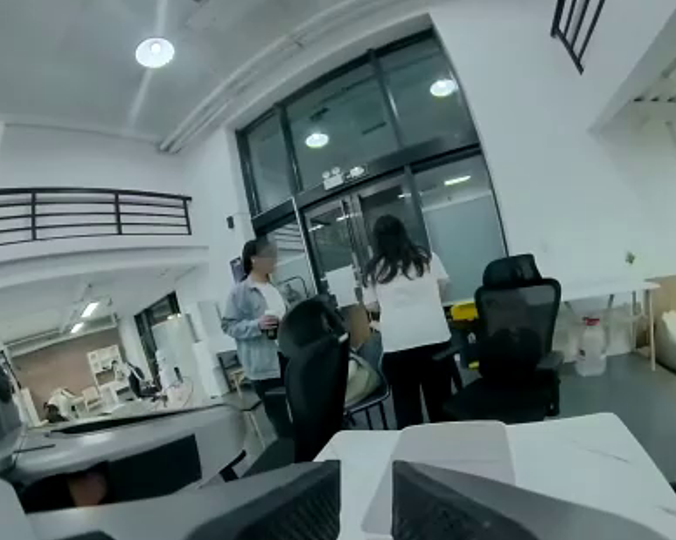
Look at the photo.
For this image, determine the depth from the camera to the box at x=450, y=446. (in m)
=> 0.33 m
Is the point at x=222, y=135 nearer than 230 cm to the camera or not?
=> nope
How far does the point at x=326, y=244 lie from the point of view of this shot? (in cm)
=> 375 cm
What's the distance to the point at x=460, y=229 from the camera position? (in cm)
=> 291 cm
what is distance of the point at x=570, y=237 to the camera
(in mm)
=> 2108 mm
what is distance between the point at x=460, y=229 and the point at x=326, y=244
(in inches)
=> 70 in
